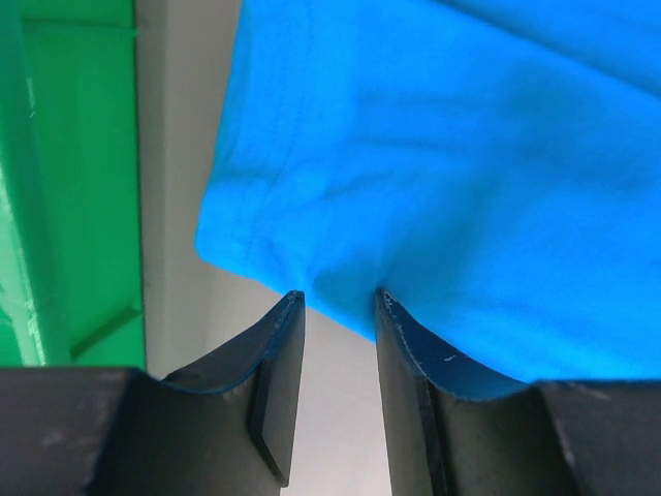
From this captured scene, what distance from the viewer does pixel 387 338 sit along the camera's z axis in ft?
0.341

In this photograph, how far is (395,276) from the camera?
143 millimetres

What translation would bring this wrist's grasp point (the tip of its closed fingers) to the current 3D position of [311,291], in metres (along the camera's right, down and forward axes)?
(-0.010, -0.002, 0.008)

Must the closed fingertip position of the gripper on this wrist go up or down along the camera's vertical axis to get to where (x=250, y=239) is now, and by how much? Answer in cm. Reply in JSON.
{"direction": "up", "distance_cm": 2.3}

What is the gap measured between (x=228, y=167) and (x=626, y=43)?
0.403 ft

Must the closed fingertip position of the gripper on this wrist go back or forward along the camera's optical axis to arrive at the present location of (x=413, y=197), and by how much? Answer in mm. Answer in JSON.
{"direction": "back", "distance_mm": 20}

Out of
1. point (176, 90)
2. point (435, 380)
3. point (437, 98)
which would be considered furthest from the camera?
point (176, 90)

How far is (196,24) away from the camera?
5.28 inches

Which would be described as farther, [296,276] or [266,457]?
[296,276]

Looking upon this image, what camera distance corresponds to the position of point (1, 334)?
281mm

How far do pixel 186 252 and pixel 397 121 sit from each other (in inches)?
4.43

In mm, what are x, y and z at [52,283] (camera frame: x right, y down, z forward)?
(-96, 12, 135)

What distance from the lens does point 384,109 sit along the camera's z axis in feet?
0.399

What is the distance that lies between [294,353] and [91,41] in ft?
0.372

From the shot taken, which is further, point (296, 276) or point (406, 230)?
point (296, 276)

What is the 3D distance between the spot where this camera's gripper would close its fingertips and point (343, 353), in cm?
3.4

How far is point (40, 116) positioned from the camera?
0.115 metres

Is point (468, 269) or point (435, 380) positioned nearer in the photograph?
point (435, 380)

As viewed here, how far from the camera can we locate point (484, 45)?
105 millimetres

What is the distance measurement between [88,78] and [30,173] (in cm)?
3.7

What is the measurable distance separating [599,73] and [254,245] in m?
0.122

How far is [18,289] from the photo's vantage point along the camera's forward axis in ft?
0.423

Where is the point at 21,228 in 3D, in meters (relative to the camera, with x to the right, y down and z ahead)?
(-0.093, -0.006, 0.118)

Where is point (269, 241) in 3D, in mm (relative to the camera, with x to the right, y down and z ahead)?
(-26, -3, 155)

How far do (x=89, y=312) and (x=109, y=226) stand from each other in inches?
1.48

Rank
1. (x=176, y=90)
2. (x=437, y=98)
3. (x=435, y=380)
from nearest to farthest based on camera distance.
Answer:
(x=435, y=380) < (x=437, y=98) < (x=176, y=90)

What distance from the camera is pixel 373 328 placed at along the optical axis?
0.519 feet
